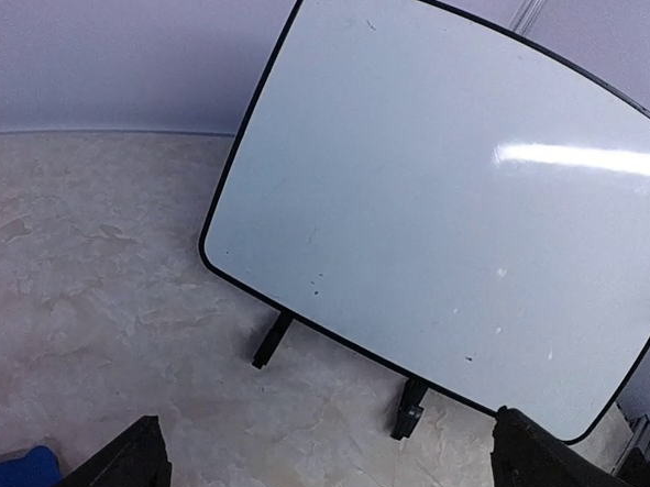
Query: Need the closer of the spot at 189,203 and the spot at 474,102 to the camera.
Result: The spot at 474,102 is the nearer one.
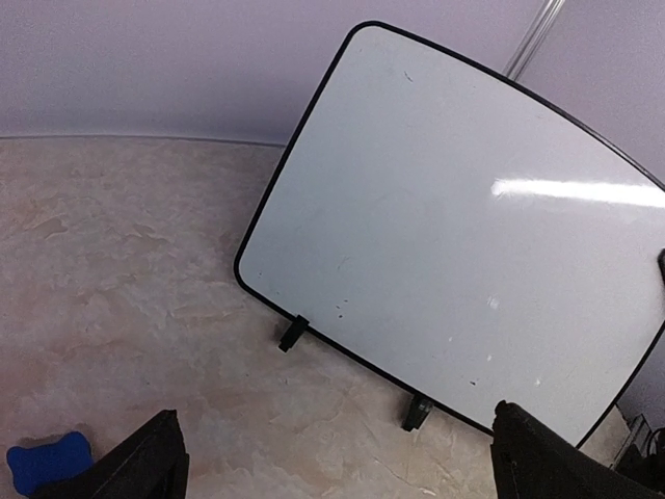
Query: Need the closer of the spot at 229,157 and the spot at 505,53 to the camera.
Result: The spot at 229,157 is the nearer one.
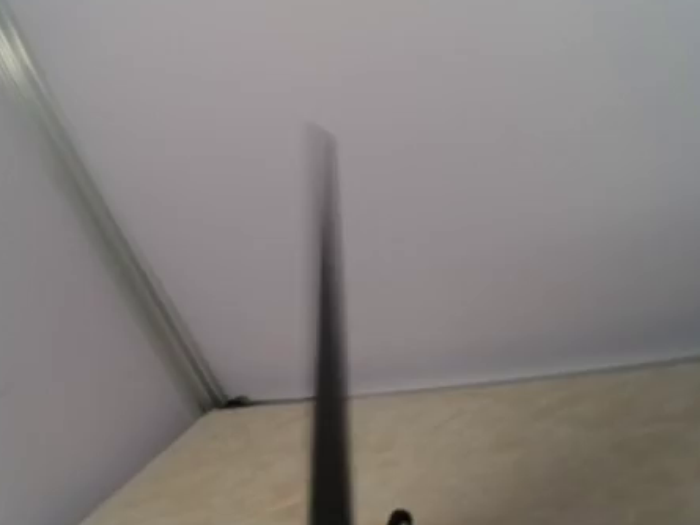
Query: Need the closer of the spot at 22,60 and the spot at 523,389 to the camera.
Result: The spot at 523,389 is the nearer one.
